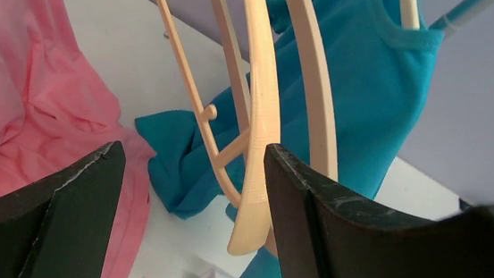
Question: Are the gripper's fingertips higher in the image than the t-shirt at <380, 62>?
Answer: No.

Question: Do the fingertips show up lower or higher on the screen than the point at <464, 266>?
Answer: Higher.

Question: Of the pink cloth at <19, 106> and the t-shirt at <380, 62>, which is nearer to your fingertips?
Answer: The t-shirt.

